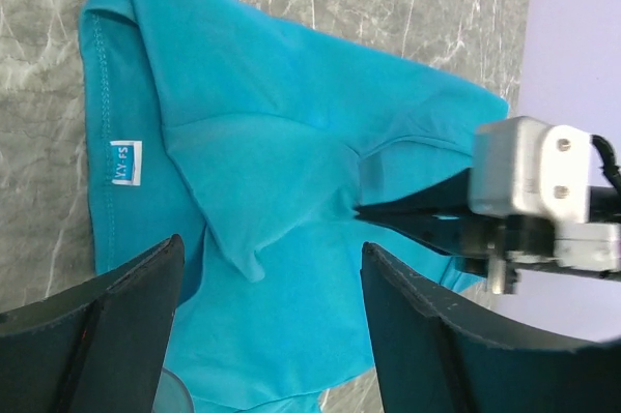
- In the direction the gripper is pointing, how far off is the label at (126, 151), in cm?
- approx. 8.7cm
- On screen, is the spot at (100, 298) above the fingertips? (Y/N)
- N
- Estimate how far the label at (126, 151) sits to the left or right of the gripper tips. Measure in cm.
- 8.7cm to the left
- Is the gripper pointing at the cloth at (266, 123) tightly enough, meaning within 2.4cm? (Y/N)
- N
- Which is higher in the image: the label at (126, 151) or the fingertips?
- the label at (126, 151)
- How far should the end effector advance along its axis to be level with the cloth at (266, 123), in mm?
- approx. 140mm
